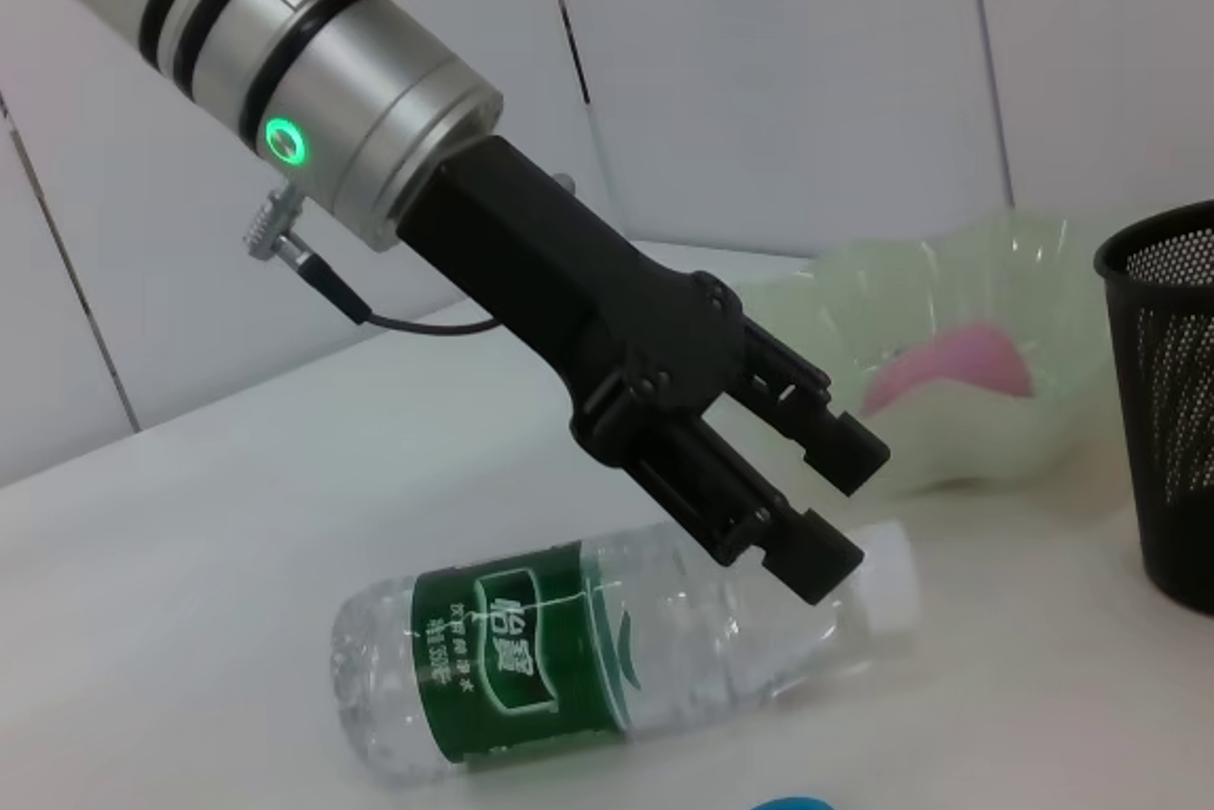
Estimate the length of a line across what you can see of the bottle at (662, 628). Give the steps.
Actual span ~ 17.6 cm
Edge pixels: (337, 694), (916, 578)
Apparent span = sqrt((916 - 337)**2 + (694 - 578)**2) = 591 px
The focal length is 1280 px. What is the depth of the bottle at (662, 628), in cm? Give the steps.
Distance = focal length * actual span / apparent span = 1280 * 17.6 / 591 = 38.1 cm
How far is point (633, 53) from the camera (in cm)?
92.0
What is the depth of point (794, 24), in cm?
76.2
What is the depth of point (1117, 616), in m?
0.39
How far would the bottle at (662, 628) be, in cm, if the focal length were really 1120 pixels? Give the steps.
Distance = focal length * actual span / apparent span = 1120 * 17.6 / 591 = 33.4 cm
